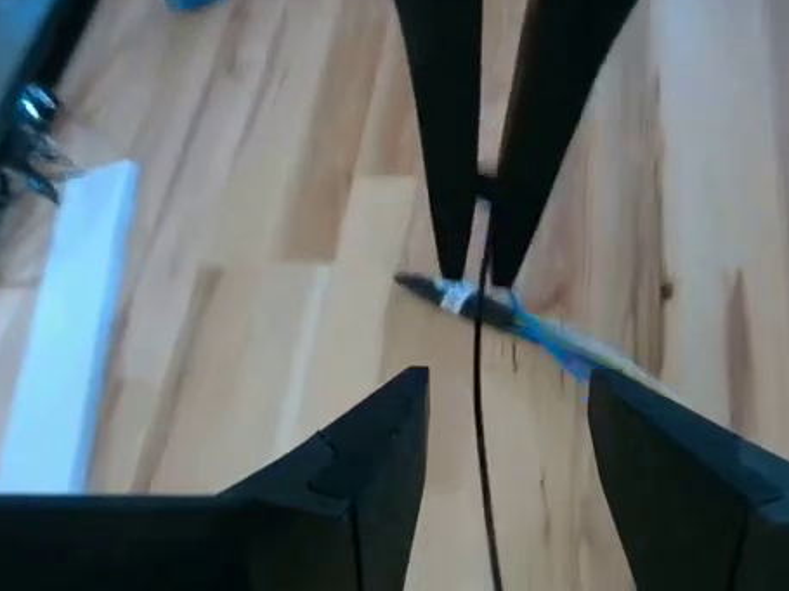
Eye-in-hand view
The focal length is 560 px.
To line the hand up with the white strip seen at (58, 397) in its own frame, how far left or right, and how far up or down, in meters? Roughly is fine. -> Left: 0.23 m, down: 0.10 m.
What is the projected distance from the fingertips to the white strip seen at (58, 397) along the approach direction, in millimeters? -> 171 mm.
